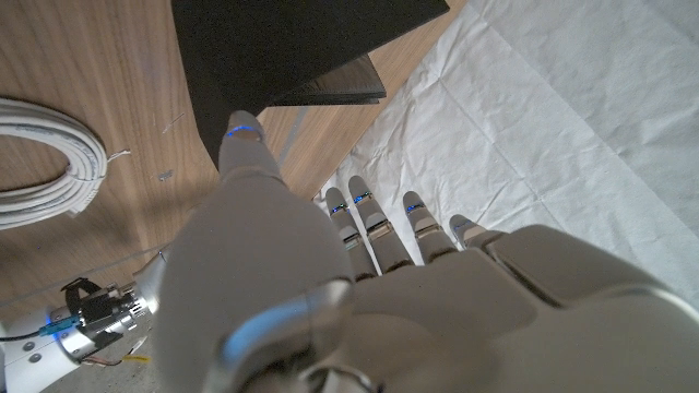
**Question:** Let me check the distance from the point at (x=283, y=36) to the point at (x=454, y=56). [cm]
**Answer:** I get 42.5 centimeters.

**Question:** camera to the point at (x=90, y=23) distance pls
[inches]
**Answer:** 7.3 inches or so.

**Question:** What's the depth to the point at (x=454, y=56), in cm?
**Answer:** The depth is 47.9 centimeters.

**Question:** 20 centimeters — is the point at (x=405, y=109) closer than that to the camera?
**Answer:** No

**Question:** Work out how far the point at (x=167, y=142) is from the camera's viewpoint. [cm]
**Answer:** Close to 31.8 centimeters.

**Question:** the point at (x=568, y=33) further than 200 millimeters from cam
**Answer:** Yes

